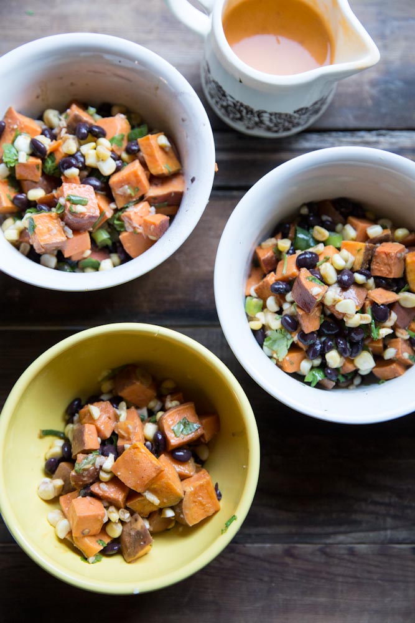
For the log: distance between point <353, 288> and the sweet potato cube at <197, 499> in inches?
5.1
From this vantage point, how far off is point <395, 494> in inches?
19.1
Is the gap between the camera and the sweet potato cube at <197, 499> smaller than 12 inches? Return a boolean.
false
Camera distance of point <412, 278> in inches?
17.0
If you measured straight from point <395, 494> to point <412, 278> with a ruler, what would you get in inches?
5.1
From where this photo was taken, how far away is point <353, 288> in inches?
17.0
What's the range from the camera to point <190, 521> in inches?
16.8
